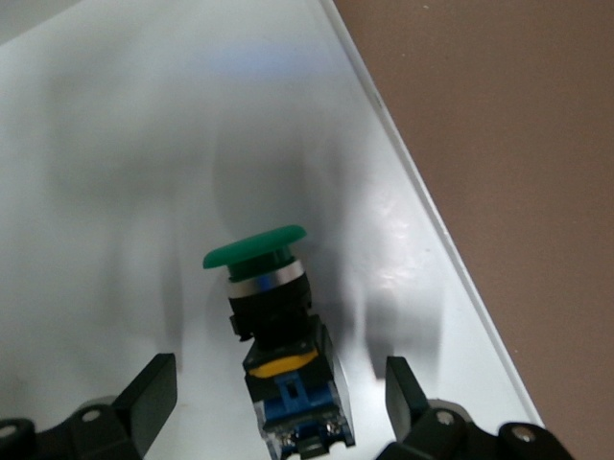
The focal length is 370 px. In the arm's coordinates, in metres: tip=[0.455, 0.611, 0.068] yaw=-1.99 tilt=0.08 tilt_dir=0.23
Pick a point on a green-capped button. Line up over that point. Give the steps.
Green-capped button: pixel (273, 317)
Going straight down, the gripper lands at: (284, 366)
Gap right in the image ≈ 0.000 m
Gap up in the image ≈ 0.032 m
Image right, in the arm's axes = (cos(yaw), sin(yaw)) = (cos(-1.99), sin(-1.99)) = (-0.407, -0.913)
Image up, in the arm's axes = (-sin(yaw), cos(yaw)) = (0.913, -0.407)
Move = gap right · image right + gap up · image up = 0.000 · (-0.407, -0.913) + 0.032 · (0.913, -0.407) = (0.029, -0.013) m
New position = tip + move = (0.455, 0.611) + (0.029, -0.013) = (0.484, 0.598) m
Length of the move = √(0.029² + (-0.013)²) = 0.032 m
Lined up to begin with (within 0.02 m)? 0.032 ≥ 0.02, so no
